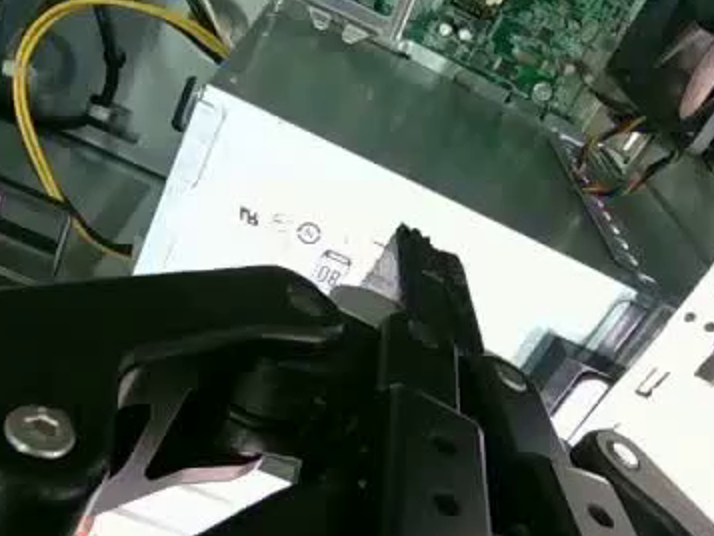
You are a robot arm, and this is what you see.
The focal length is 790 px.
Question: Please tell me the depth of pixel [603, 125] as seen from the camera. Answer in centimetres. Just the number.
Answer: 32.0

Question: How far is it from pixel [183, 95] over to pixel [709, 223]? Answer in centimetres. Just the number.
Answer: 22.9

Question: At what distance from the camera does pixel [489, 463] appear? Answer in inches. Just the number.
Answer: 4.2

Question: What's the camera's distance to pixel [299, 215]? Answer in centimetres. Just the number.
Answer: 22.1

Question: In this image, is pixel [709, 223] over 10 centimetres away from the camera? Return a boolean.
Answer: true

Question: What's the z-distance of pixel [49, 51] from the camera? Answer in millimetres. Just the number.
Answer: 356

